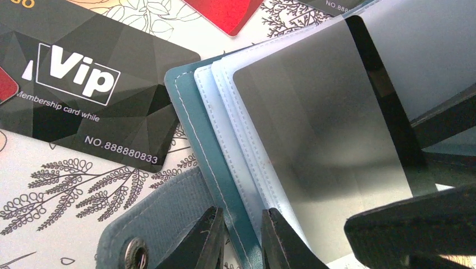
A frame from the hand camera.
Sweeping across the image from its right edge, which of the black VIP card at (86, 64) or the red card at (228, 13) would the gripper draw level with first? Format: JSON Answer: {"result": "the red card"}
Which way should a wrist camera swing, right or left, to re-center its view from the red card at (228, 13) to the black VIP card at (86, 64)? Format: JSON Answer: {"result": "left"}
